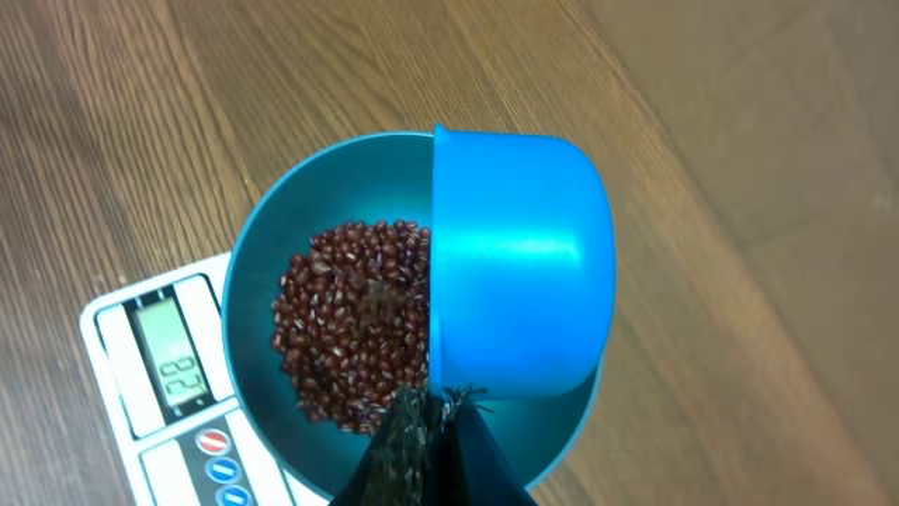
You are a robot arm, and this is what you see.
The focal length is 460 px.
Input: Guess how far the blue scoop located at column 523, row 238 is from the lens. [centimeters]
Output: The blue scoop located at column 523, row 238 sits about 11 centimeters away.
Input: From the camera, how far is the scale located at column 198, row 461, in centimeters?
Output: 22 centimeters from the camera.
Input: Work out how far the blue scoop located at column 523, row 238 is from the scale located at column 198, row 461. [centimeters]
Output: Just about 20 centimeters.
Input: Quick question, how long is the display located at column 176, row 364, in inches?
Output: That's around 2 inches.
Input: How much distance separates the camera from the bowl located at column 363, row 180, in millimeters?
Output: It's about 233 millimeters away.
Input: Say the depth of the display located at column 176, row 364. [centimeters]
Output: 23 centimeters from the camera.
